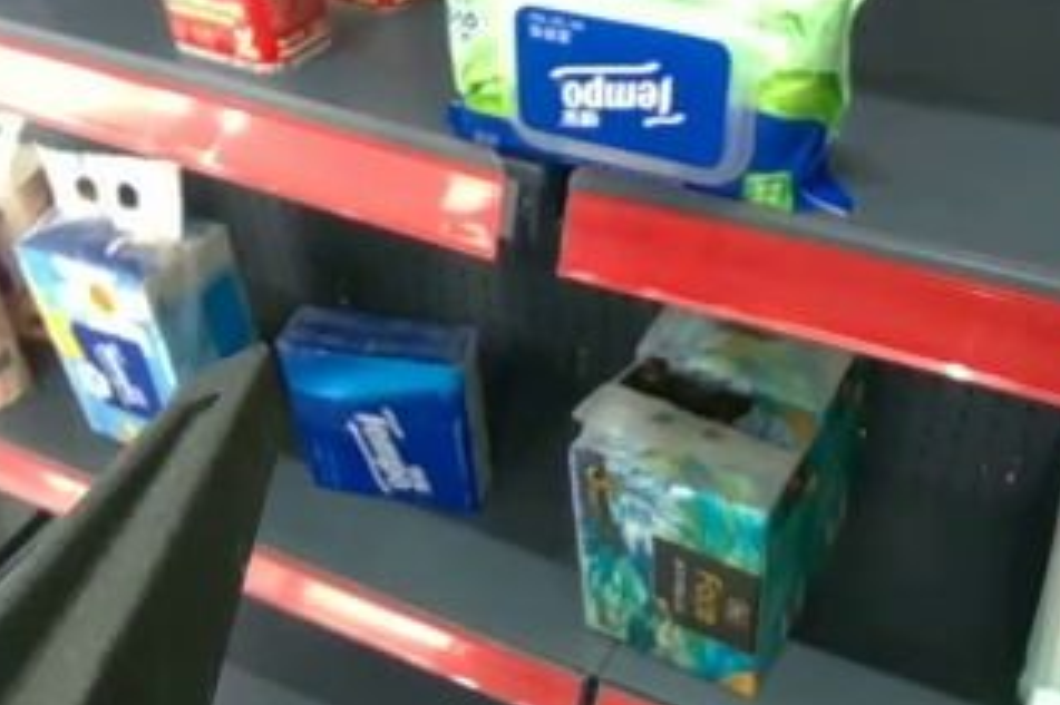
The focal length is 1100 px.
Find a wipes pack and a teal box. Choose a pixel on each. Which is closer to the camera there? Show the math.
Wipes pack: pixel (643, 28), depth ≈ 43.9 cm
Teal box: pixel (138, 295), depth ≈ 82.7 cm
Depths: 43.9 < 82.7
Closer: wipes pack
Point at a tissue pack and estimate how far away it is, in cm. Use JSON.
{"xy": [376, 369], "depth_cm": 80.5}
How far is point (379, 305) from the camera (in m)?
1.087
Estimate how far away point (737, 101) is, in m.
0.444
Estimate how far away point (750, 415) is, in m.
0.680
